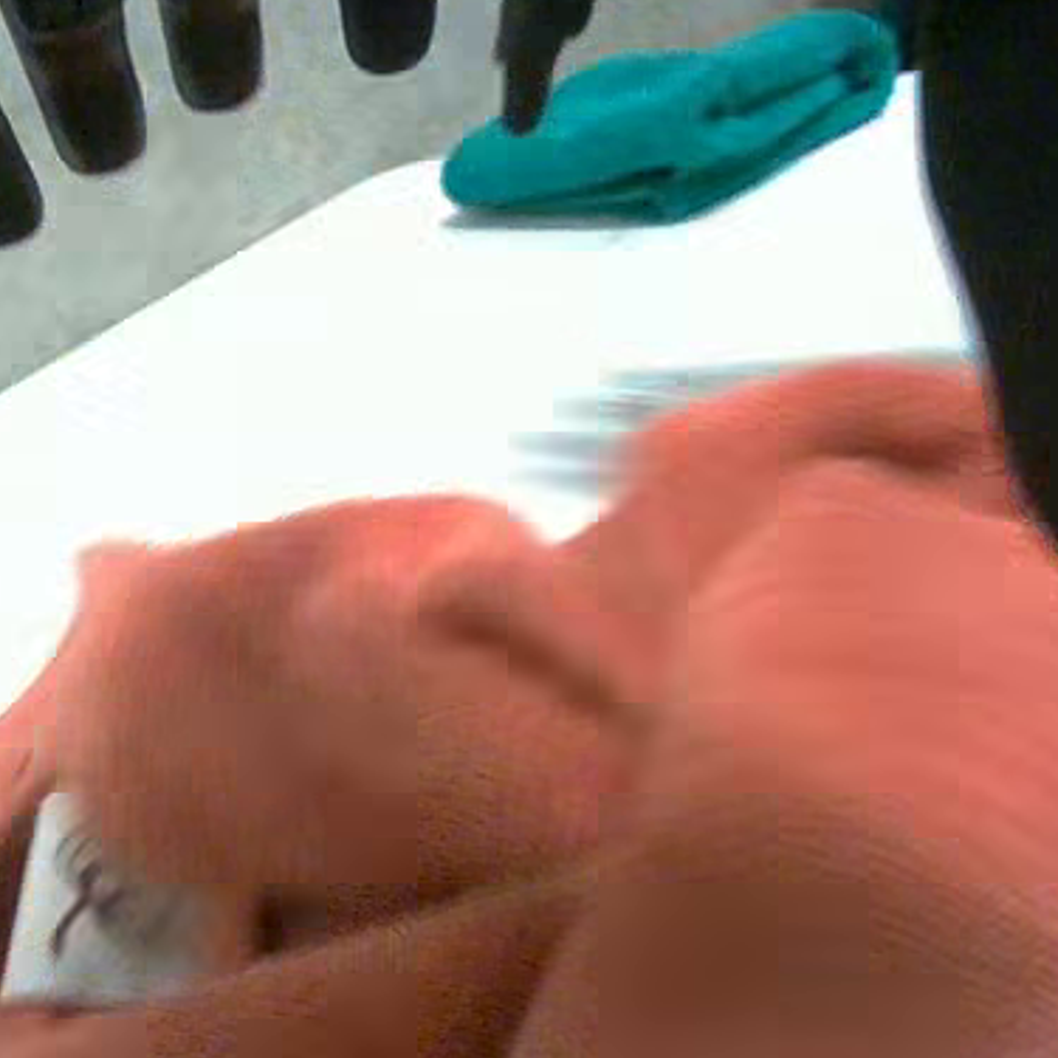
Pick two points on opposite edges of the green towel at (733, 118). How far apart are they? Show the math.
Actual size ≈ 24.9 cm
Endpoints: (447, 186), (892, 81)
Size in the image = sqrt((892 - 447)^2 + (186 - 81)^2) = 457 px
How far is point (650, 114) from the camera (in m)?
0.53
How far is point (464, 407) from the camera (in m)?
0.45
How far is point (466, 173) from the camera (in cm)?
65.3
